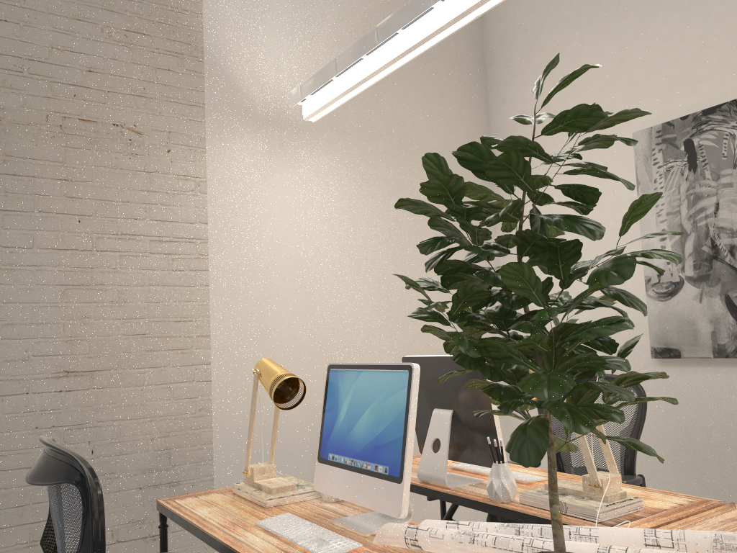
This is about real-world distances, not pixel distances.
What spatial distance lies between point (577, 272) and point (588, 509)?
3.35 ft

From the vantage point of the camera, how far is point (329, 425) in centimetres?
209

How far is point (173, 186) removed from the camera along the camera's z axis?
3067 millimetres

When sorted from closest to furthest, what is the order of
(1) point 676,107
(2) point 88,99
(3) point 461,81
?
(2) point 88,99 < (1) point 676,107 < (3) point 461,81

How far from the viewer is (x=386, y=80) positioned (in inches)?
152

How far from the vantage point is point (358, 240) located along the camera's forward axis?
3635mm

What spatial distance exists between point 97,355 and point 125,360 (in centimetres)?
12

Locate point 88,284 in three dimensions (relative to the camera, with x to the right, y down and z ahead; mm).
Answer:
(-1235, -10, 2813)

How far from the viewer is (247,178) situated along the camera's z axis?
10.8 ft

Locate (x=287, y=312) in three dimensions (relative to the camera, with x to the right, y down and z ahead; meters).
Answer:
(-0.42, 0.13, 3.34)

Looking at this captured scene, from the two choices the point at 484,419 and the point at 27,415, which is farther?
the point at 27,415

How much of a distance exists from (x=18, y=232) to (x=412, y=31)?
1.81 metres

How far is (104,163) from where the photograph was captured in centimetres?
290

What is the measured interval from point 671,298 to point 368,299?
1572 millimetres

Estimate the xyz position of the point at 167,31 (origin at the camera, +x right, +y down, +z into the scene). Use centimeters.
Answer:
(-99, -125, 313)

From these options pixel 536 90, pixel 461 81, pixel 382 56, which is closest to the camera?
pixel 536 90

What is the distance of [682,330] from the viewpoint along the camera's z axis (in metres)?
3.13

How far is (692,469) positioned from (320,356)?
6.37 feet

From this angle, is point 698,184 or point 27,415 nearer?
point 27,415

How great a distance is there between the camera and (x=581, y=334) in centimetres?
93

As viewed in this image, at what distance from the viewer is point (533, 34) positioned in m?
4.00

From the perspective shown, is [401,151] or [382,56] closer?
[382,56]

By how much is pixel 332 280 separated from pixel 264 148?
31.2 inches
